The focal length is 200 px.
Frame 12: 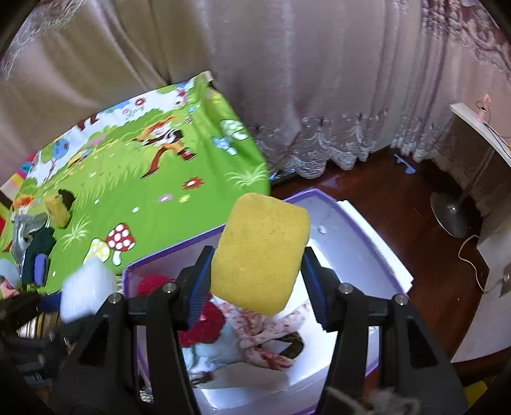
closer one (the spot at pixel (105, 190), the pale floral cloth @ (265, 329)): pale floral cloth @ (265, 329)
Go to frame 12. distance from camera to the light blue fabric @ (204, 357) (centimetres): 19.8
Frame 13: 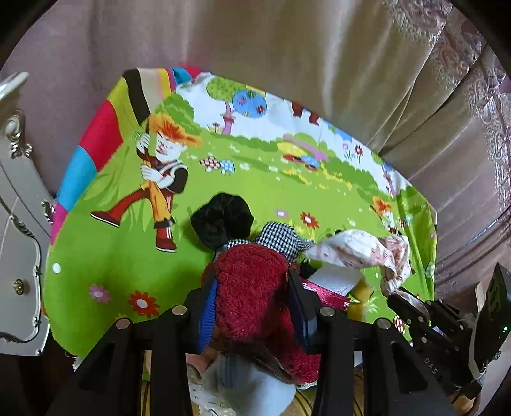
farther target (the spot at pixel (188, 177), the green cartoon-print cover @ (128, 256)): spot at pixel (188, 177)
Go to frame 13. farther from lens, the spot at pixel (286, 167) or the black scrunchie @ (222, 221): spot at pixel (286, 167)
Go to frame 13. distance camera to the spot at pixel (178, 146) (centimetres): 32.7
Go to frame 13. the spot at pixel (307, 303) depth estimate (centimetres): 8.2
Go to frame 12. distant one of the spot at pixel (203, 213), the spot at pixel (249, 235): spot at pixel (203, 213)
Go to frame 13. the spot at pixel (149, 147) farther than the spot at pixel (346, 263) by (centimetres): 10.4
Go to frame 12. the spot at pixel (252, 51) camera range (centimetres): 49.6
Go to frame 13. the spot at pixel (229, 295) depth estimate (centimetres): 10.4
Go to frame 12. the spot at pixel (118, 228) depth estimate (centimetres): 25.3
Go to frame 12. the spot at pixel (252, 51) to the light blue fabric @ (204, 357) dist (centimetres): 75.3
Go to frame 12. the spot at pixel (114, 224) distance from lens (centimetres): 25.7
